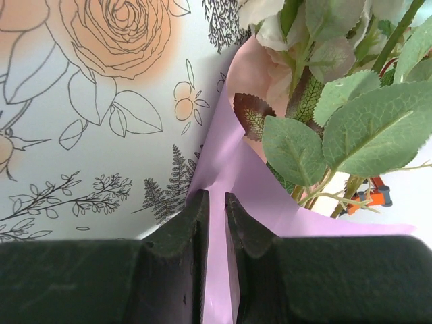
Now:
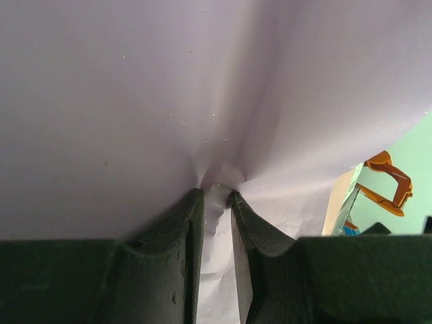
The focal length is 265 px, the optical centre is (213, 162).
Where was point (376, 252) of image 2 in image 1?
on the gripper
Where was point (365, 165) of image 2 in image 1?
hidden
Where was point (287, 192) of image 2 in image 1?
hidden
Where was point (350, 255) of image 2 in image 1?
on the gripper
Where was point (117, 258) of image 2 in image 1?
on the gripper
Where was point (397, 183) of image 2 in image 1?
hidden
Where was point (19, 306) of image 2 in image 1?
on the gripper
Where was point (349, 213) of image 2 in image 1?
hidden
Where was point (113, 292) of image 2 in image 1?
on the gripper
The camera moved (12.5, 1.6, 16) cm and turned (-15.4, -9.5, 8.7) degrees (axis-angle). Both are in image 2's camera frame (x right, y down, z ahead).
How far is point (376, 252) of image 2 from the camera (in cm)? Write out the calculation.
In image 1: it moves with the camera, so can't triangulate
Depth ≈ 3.2 cm
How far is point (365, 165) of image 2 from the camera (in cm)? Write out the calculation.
In image 1: hidden, so can't triangulate
Depth ≈ 62.2 cm
